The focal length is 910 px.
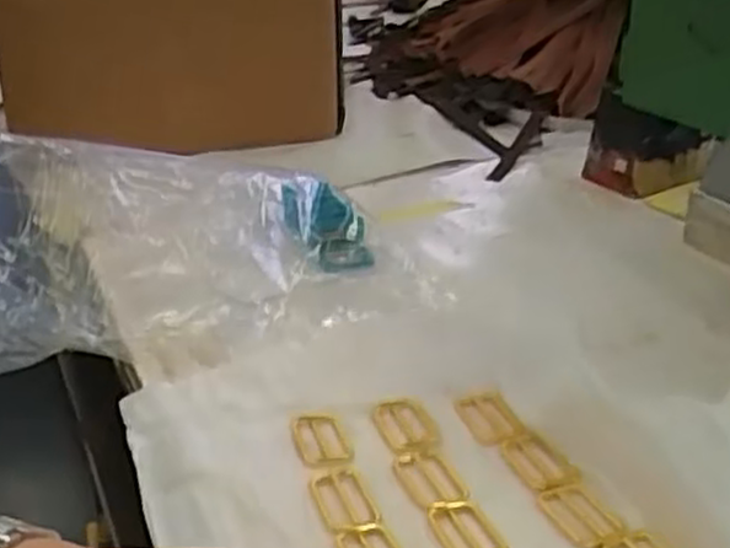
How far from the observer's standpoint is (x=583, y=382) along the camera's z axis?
56.1cm

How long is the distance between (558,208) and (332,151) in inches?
11.17

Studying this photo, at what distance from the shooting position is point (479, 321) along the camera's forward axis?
623mm

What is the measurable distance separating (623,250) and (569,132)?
257 mm

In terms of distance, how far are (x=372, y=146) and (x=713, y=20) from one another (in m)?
0.530

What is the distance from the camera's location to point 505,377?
59.8cm

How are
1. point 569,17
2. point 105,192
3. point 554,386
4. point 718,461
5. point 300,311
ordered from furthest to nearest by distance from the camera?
point 569,17, point 300,311, point 105,192, point 554,386, point 718,461

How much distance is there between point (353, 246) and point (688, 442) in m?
0.334

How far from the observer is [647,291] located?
0.684 m

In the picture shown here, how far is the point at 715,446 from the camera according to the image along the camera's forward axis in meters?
0.497

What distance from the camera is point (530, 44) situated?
1206mm

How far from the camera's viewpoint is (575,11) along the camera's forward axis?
1.180m

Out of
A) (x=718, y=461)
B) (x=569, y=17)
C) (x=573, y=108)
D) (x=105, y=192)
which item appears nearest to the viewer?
(x=718, y=461)

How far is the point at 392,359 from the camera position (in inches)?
24.52

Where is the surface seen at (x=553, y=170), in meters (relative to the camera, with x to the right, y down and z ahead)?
(0.190, -0.106, 0.943)

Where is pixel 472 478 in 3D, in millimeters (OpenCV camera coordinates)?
(61, 117, 538)

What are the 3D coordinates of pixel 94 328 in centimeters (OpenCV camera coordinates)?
(-18.3, 3.7, 60.6)

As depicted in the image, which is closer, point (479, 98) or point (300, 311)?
point (300, 311)

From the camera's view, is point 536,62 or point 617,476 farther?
point 536,62

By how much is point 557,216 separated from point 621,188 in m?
0.087

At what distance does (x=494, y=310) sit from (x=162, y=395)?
0.233 metres

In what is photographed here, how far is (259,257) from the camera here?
0.715m

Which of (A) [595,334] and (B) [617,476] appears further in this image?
(A) [595,334]
